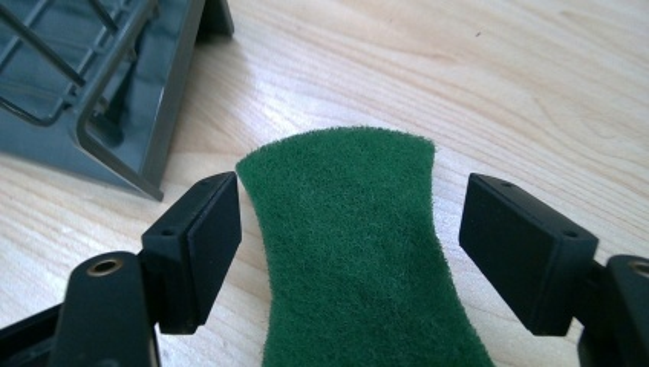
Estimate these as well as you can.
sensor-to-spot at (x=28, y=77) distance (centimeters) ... 11.0
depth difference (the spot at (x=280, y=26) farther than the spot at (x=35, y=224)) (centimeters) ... 3.6
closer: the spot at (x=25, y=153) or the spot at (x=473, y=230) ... spot at (x=473, y=230)
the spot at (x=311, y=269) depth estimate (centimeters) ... 9.5
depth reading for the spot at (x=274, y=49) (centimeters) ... 17.2
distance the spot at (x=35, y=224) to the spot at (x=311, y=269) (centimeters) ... 12.7
